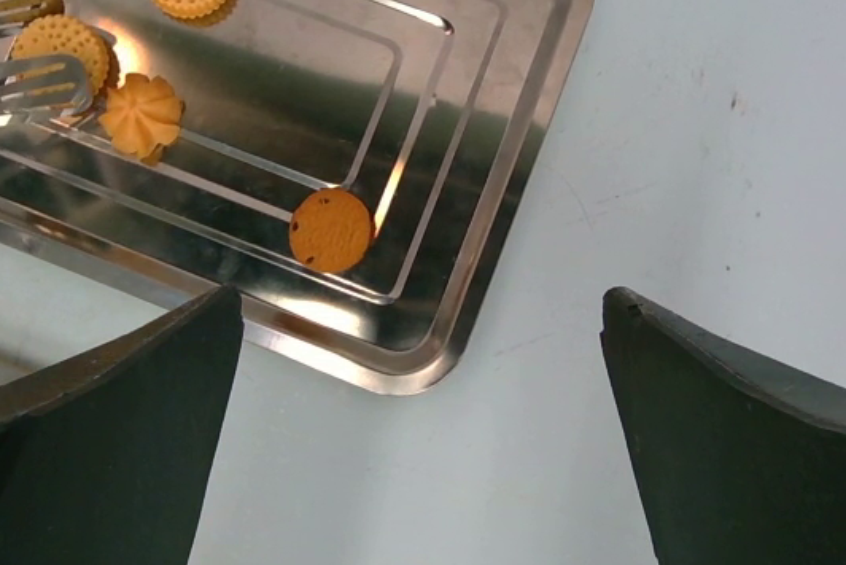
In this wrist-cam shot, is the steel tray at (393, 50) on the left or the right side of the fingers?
Left.
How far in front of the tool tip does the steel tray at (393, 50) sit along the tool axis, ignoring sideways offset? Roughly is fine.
8in.
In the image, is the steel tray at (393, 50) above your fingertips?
Yes.
